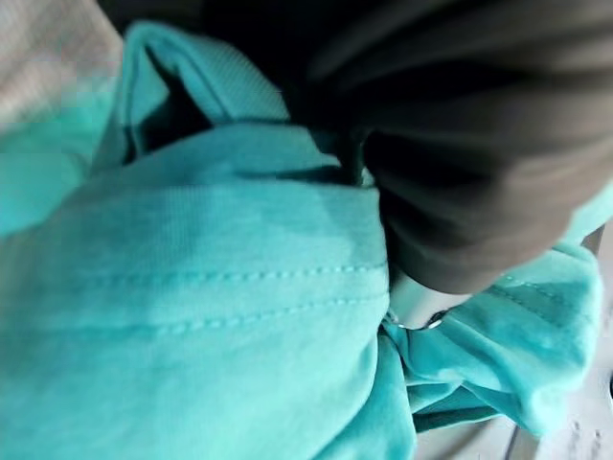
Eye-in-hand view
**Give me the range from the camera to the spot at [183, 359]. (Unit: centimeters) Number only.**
5.9

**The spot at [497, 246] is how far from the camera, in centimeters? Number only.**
6.2

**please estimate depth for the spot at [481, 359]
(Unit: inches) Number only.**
3.6

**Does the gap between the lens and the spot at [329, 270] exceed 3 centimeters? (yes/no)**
yes

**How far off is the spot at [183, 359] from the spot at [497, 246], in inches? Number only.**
2.7

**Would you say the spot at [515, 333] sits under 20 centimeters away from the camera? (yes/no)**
yes

